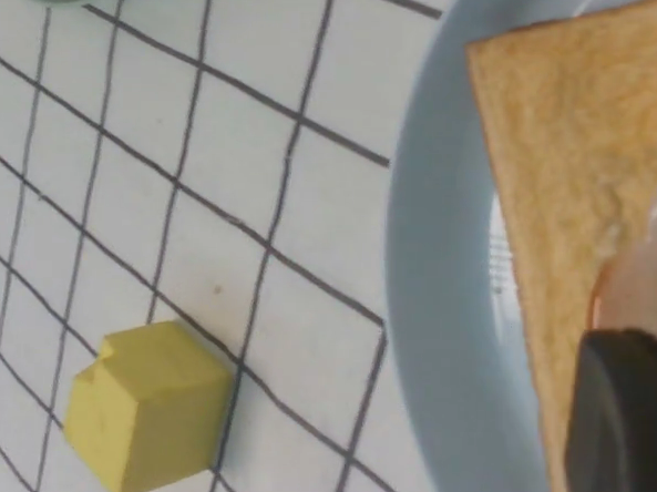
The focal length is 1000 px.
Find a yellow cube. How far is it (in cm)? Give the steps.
Position in the image: (147, 401)
Edges: (90, 468), (207, 351)
Size in the image = sqrt((207 - 90)^2 + (468 - 351)^2) = 165 px
Actual size: about 5.0 cm
Depth = focal length * actual size / size in the image = 1000 * 5.0 / 165 = 30.3 cm
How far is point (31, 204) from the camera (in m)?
0.406
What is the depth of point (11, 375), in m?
0.431
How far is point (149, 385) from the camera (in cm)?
29.7
